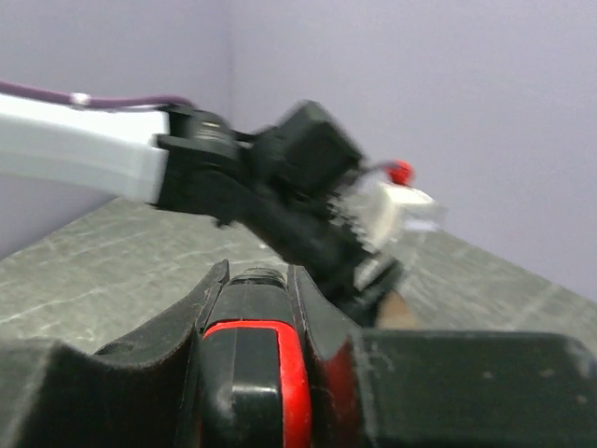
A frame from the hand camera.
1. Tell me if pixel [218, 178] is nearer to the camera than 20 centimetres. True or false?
false
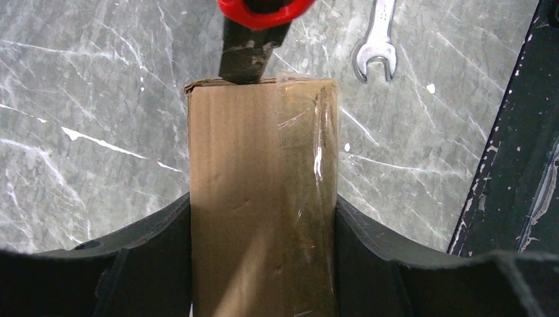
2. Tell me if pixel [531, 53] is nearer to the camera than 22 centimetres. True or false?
false
